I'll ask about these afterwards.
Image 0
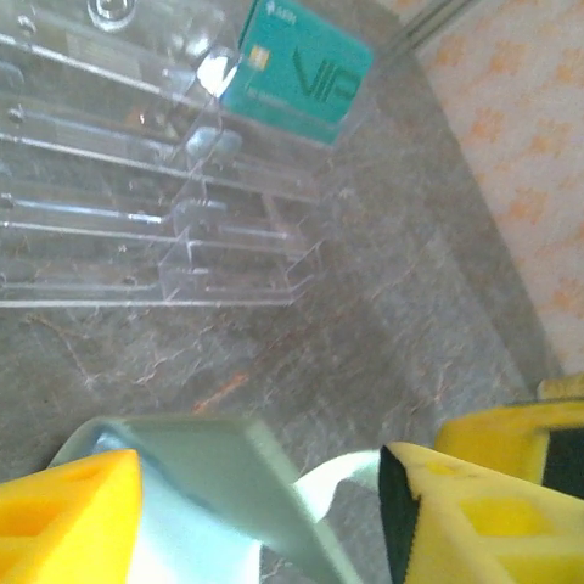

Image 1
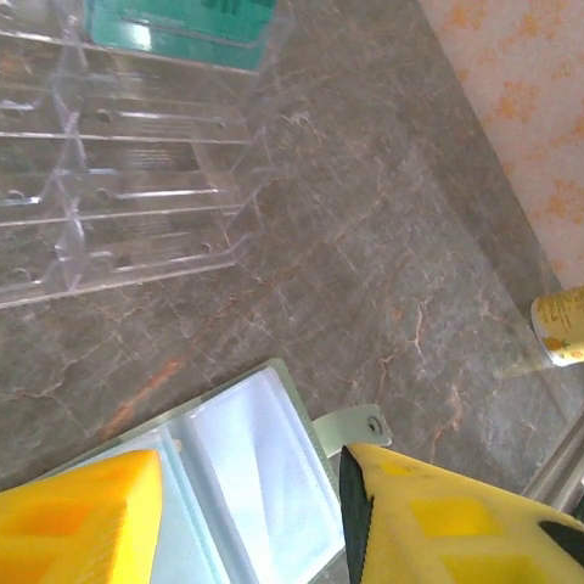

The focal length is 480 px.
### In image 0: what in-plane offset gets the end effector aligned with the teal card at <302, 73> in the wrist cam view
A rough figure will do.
Right by 21 mm, up by 67 mm

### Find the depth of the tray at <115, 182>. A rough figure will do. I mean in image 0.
259 mm

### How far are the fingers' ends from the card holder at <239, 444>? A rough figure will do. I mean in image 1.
133 mm

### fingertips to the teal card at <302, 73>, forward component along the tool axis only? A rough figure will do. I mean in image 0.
203 mm

